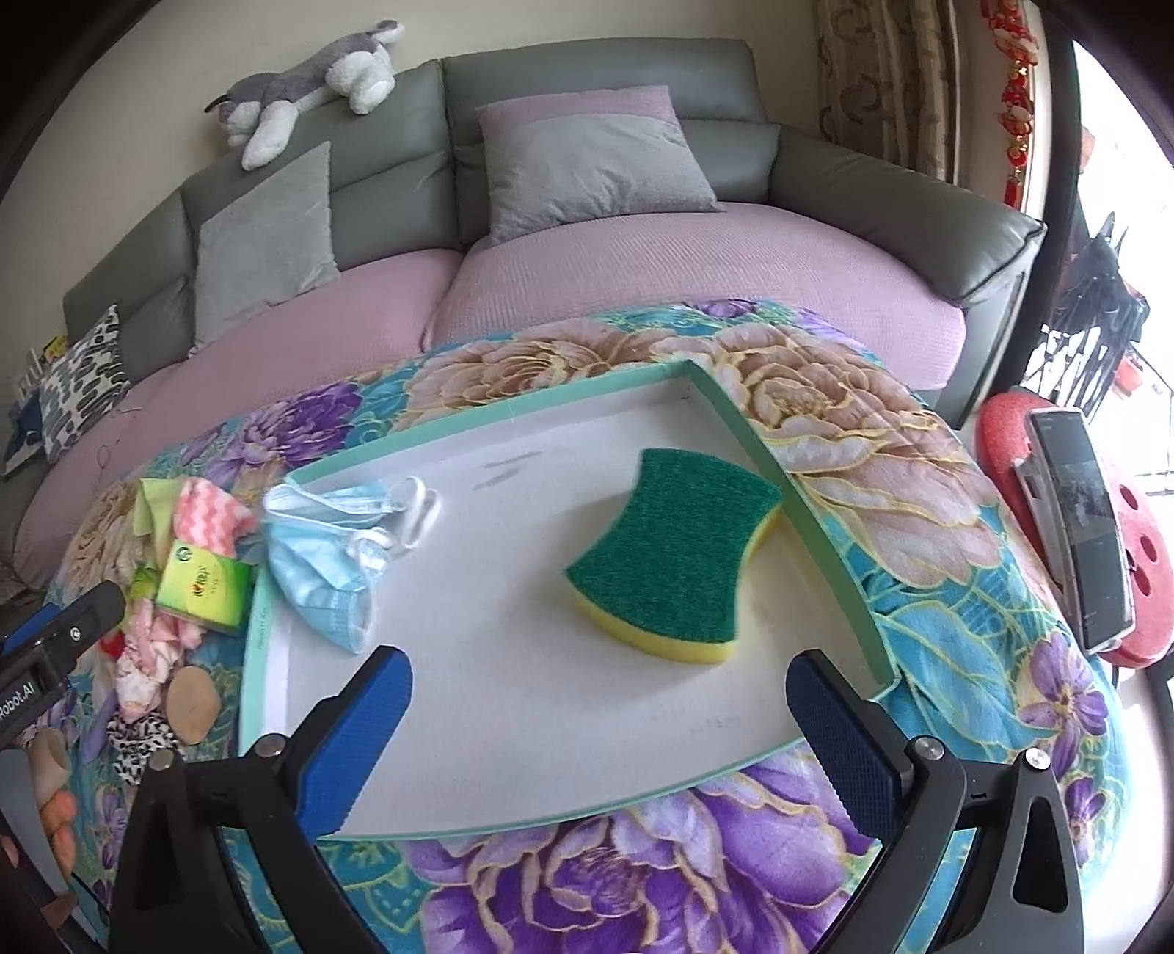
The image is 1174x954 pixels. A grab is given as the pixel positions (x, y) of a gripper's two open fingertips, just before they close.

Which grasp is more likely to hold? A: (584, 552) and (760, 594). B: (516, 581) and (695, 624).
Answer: A

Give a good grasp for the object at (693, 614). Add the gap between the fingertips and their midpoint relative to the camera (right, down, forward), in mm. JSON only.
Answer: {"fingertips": [[602, 528], [768, 596]], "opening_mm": 89, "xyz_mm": [42, 21, 213]}

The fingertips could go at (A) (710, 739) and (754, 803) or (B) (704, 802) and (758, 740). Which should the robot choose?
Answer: A

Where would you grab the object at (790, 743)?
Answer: [[680, 760], [700, 815]]

